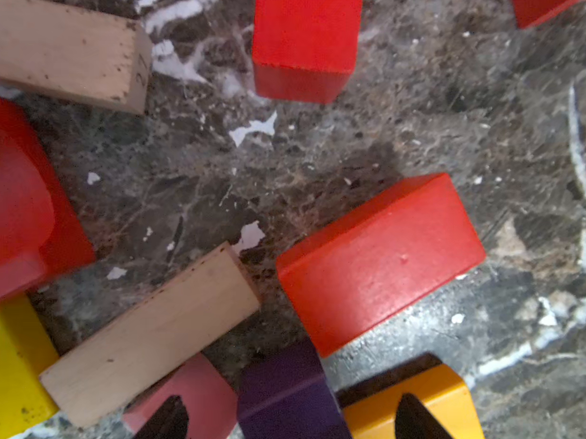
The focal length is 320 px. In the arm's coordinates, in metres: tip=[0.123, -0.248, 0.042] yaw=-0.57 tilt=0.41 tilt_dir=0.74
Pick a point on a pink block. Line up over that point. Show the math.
Pink block: at (203, 407)
Where the gripper would land: (288, 407)
Gap right in the image ≈ -0.028 m
Gap up in the image ≈ -0.011 m
Image right, in the arm's axes = (cos(yaw), sin(yaw)) = (cos(-0.57), sin(-0.57)) = (0.842, -0.540)
Image up, in the arm's axes = (-sin(yaw), cos(yaw)) = (0.540, 0.842)
Move = gap right × image right + gap up × image up = -0.028 × (0.842, -0.540) + (-0.011) × (0.540, 0.842) = (-0.030, 0.006) m
New position = tip + move = (0.123, -0.248) + (-0.030, 0.006) = (0.093, -0.242) m
Length of the move = √((-0.030)² + 0.006²) = 0.031 m
Lined up before the move (within 0.02 m)? 0.031 ≥ 0.02, so no
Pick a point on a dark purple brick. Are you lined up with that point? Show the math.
Dark purple brick: at (291, 421)
Where the gripper would land: (288, 407)
Gap right in the image ≈ 0.001 m
Gap up in the image ≈ -0.004 m
Image right, in the arm's axes = (cos(yaw), sin(yaw)) = (cos(-0.57), sin(-0.57)) = (0.842, -0.540)
Image up, in the arm's axes = (-sin(yaw), cos(yaw)) = (0.540, 0.842)
Move = gap right × image right + gap up × image up = 0.001 × (0.842, -0.540) + (-0.004) × (0.540, 0.842) = (-0.001, -0.004) m
New position = tip + move = (0.123, -0.248) + (-0.001, -0.004) = (0.122, -0.252) m
Length of the move = √((-0.001)² + (-0.004)²) = 0.004 m
Lined up (within 0.02 m)? 0.004 < 0.02, so yes
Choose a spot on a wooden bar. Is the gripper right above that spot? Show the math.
Wooden bar: at (151, 333)
Where the gripper would land: (288, 407)
Gap right in the image ≈ -0.044 m
Gap up in the image ≈ 0.017 m
Image right, in the arm's axes = (cos(yaw), sin(yaw)) = (cos(-0.57), sin(-0.57)) = (0.842, -0.540)
Image up, in the arm's axes = (-sin(yaw), cos(yaw)) = (0.540, 0.842)
Move = gap right × image right + gap up × image up = -0.044 × (0.842, -0.540) + 0.017 × (0.540, 0.842) = (-0.028, 0.038) m
New position = tip + move = (0.123, -0.248) + (-0.028, 0.038) = (0.095, -0.210) m
Length of the move = √((-0.028)² + 0.038²) = 0.047 m
Lined up (within 0.02 m)? 0.047 ≥ 0.02, so no
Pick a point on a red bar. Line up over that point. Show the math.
Red bar: at (377, 259)
Where the gripper would land: (288, 407)
Gap right in the image ≈ 0.027 m
Gap up in the image ≈ 0.043 m
Image right, in the arm's axes = (cos(yaw), sin(yaw)) = (cos(-0.57), sin(-0.57)) = (0.842, -0.540)
Image up, in the arm's axes = (-sin(yaw), cos(yaw)) = (0.540, 0.842)
Move = gap right × image right + gap up × image up = 0.027 × (0.842, -0.540) + 0.043 × (0.540, 0.842) = (0.046, 0.022) m
New position = tip + move = (0.123, -0.248) + (0.046, 0.022) = (0.169, -0.226) m
Length of the move = √(0.046² + 0.022²) = 0.051 m
Lined up before the move (within 0.02 m)? 0.051 ≥ 0.02, so no
